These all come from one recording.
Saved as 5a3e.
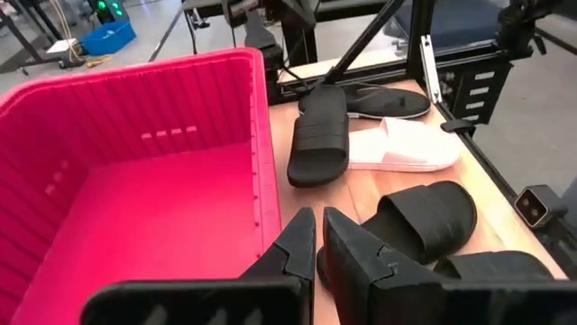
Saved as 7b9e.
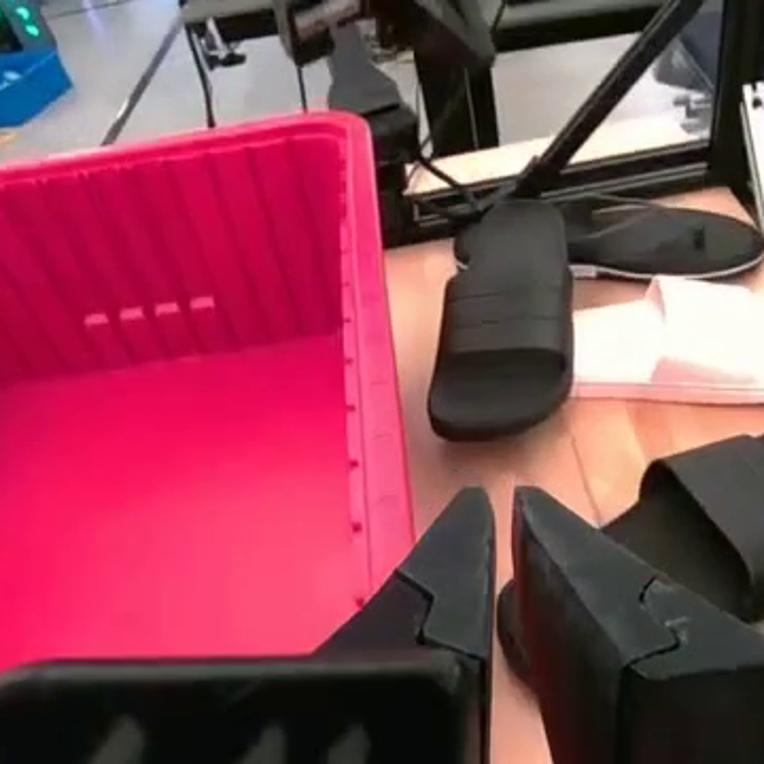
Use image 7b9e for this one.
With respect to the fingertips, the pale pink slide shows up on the right side of the frame.
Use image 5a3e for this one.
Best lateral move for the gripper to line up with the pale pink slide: right.
